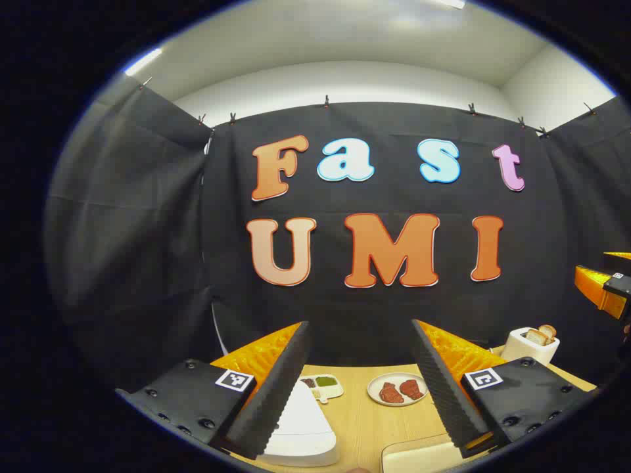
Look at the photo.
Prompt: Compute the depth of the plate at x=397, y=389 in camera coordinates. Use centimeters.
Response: Estimated at 46 cm.

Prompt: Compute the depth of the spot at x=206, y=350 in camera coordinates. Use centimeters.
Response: Estimated at 80 cm.

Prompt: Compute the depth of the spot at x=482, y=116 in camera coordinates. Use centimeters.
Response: Estimated at 63 cm.

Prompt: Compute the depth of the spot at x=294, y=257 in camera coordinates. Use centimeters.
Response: Estimated at 82 cm.

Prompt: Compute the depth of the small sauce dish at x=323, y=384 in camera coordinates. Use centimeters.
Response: Estimated at 56 cm.

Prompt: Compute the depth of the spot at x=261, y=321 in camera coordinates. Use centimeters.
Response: Estimated at 86 cm.

